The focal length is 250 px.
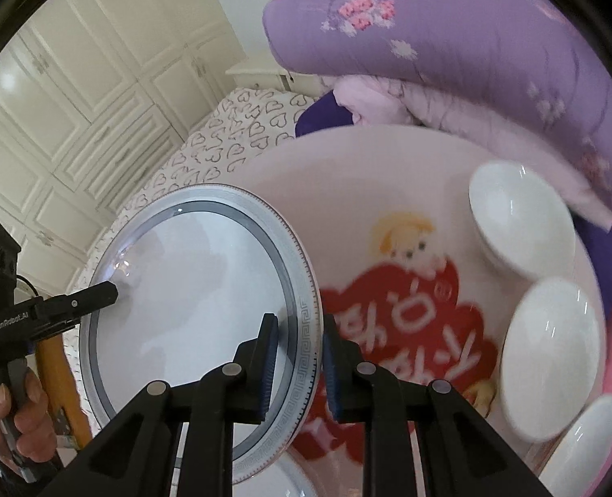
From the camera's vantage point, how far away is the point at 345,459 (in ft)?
0.454

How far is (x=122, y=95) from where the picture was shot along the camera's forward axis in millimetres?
933

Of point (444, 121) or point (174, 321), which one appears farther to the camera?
point (444, 121)

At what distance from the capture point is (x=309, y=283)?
12.8cm

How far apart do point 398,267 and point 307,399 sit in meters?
0.139

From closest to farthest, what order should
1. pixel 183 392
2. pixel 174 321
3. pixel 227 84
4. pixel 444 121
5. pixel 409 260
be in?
pixel 183 392, pixel 174 321, pixel 409 260, pixel 444 121, pixel 227 84

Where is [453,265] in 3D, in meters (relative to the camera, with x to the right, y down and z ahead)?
(0.128, 0.014, 0.189)

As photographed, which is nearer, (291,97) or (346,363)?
(346,363)

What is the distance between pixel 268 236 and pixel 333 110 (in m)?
0.489

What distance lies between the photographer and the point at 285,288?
0.447ft

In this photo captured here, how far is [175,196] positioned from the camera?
0.176 meters

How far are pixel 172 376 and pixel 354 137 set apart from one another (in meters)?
0.312

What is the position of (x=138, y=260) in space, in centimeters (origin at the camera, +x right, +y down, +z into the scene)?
(-14.5, 0.9, 18.2)

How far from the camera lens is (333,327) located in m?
0.111

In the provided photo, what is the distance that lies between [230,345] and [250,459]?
7.7 centimetres

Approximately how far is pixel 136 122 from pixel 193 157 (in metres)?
0.583

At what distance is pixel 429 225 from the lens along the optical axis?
8.30 inches

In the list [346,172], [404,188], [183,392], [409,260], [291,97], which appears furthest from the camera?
[291,97]

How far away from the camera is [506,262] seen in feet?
0.413

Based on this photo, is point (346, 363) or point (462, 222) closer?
point (346, 363)

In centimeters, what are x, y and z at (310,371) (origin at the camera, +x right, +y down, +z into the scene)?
(0.2, 5.6, 10.4)

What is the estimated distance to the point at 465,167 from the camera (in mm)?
229

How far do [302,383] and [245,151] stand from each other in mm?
982
